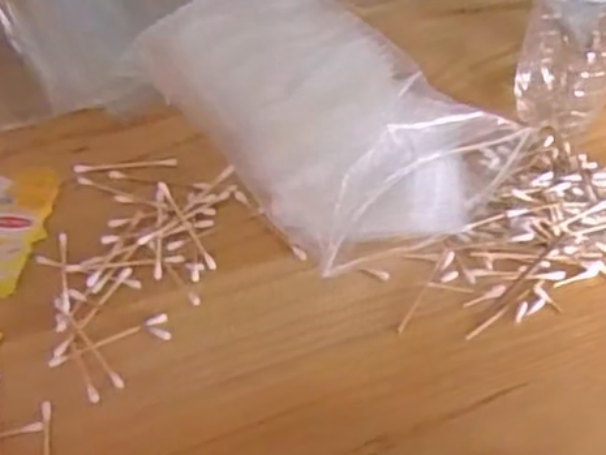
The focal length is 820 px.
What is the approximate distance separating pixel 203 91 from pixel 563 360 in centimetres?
28.7

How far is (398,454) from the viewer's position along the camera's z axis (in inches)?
17.26

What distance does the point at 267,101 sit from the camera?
54.2cm

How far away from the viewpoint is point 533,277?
0.502 metres

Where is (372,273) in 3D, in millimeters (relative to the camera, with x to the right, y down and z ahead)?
(44, 29, 512)

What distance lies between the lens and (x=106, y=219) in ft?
1.808

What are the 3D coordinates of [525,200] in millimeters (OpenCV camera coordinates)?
(146, -18, 526)

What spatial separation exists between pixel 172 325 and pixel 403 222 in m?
0.154

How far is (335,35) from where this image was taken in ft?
1.849

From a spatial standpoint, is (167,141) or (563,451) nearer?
(563,451)

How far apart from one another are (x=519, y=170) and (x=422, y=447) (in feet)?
0.686

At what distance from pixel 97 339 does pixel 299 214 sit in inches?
5.68

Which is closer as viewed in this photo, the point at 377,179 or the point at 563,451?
the point at 563,451

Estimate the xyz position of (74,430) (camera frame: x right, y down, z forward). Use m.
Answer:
(-0.124, 0.113, 0.460)

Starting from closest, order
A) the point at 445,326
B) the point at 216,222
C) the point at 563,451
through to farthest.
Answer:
the point at 563,451 < the point at 445,326 < the point at 216,222

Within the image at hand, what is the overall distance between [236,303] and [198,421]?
3.18 inches

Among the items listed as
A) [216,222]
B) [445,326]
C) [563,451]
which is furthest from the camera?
[216,222]

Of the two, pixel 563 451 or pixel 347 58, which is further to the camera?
pixel 347 58

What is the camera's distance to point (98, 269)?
52.3 cm

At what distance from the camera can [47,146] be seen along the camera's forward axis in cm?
59.9

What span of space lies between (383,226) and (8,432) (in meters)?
0.243

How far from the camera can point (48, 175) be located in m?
0.582

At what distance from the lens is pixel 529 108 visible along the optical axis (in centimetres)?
58.5
